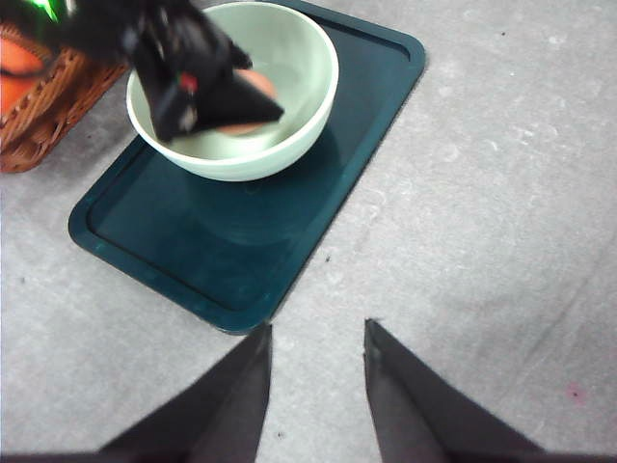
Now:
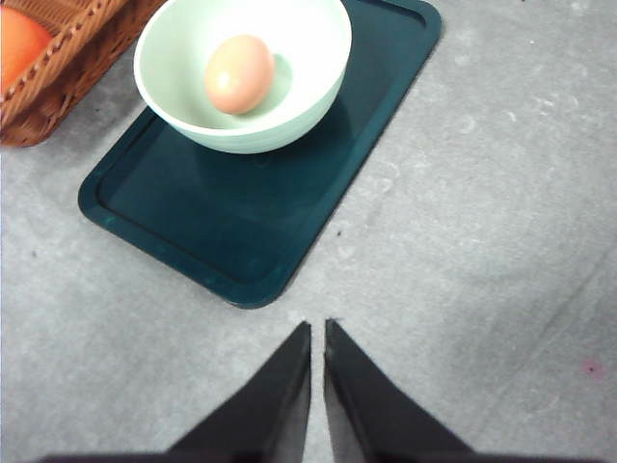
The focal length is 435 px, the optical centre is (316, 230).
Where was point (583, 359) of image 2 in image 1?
[567, 384]
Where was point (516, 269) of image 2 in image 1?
[500, 295]
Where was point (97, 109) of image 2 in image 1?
[89, 136]
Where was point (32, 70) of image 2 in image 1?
[25, 100]
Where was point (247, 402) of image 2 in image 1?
on the gripper
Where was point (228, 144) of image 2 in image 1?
[218, 172]
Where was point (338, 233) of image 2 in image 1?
[327, 259]
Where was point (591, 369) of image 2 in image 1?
[575, 394]
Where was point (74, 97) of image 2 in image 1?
[66, 125]
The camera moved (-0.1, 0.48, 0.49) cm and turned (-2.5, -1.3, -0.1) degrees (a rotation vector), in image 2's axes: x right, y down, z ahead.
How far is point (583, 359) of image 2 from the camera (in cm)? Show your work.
Match in image 1: (567, 384)
Lens distortion: small
With the camera's turn undone = (567, 384) rotated by (2.5, 1.3, 0.1) degrees = (576, 365)
Shift in x = 576 - 583 = -7 px, too small to triangulate
Depth by eye: about 23.8 cm
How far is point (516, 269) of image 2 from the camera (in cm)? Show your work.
Match in image 1: (500, 295)
Lens distortion: small
With the camera's turn undone = (500, 295) rotated by (2.5, 1.3, 0.1) degrees = (511, 277)
Shift in y = 277 - 269 = 8 px, too small to triangulate
Depth by eye: about 26.0 cm
